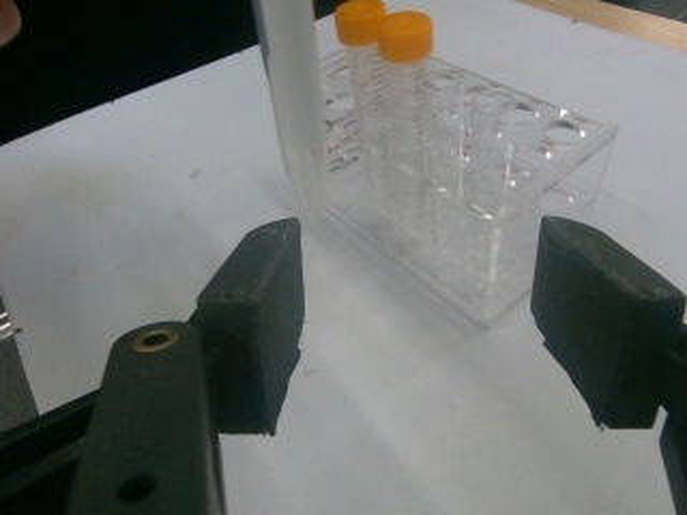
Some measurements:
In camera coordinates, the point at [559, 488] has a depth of 16.7 cm.
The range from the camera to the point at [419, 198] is 21.4 cm.
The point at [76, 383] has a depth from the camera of 23.5 cm.
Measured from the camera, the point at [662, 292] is 6.9 cm away.
